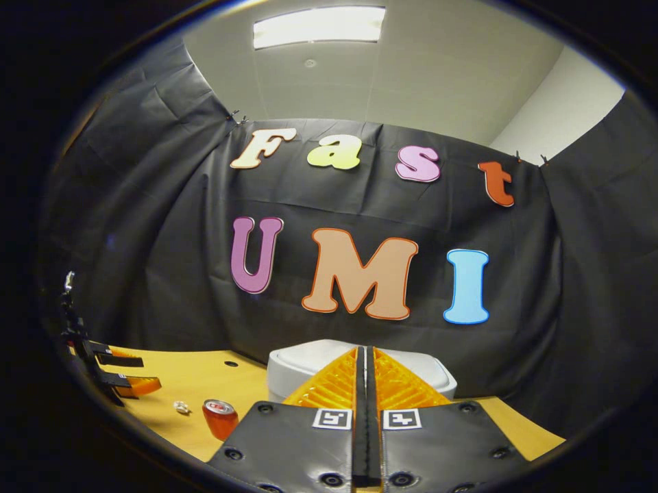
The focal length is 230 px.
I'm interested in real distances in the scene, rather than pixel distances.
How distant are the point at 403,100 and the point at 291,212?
6.041 feet

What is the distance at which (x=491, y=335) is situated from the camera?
0.503 metres

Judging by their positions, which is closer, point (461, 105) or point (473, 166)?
point (473, 166)

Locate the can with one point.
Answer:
(220, 416)

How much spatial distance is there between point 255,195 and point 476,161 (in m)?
0.984

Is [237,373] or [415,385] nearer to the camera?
[415,385]

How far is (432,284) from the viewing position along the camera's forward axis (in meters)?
0.635

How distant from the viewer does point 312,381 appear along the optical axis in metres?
0.098

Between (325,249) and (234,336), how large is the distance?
58.0cm

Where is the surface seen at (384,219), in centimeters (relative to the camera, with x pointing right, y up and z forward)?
(18.1, 10.3, 69.8)

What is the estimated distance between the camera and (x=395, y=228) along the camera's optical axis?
2.246ft

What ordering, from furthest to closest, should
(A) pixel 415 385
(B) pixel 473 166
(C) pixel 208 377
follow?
(B) pixel 473 166 → (C) pixel 208 377 → (A) pixel 415 385

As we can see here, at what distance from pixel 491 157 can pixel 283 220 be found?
1.016 m

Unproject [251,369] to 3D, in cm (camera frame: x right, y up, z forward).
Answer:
(-33.7, -54.5, 70.6)

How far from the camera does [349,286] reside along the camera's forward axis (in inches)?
26.24

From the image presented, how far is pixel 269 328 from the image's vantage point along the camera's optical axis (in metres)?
0.715

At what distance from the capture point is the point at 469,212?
2.187ft

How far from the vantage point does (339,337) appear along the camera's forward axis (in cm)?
65.2
